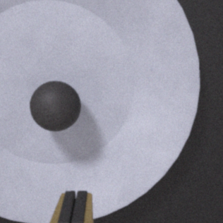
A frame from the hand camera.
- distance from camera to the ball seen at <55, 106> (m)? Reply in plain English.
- Somewhere near 0.256 m.
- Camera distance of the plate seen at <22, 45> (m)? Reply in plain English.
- Roughly 0.282 m from the viewpoint.
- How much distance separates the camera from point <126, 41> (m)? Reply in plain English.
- It's roughly 0.284 m from the lens.
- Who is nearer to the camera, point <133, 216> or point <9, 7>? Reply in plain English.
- The nearer one is point <9, 7>.
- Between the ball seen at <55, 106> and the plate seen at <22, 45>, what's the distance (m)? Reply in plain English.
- 0.065 m
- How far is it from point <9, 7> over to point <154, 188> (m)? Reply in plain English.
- roughly 0.205 m
